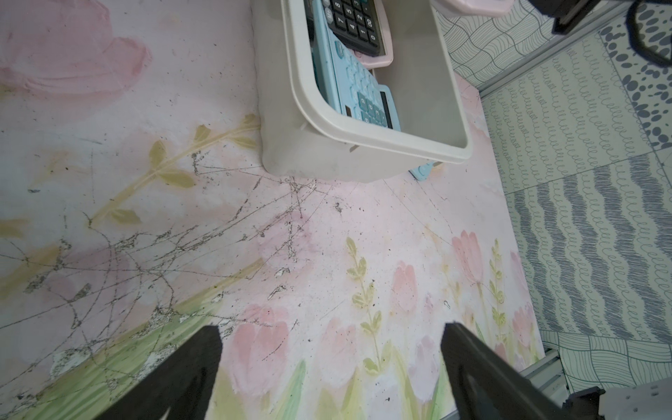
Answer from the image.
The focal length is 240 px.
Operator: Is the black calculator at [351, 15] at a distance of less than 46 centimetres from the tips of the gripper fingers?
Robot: yes
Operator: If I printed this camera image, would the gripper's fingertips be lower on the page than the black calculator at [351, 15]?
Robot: yes
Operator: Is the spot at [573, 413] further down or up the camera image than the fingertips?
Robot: down
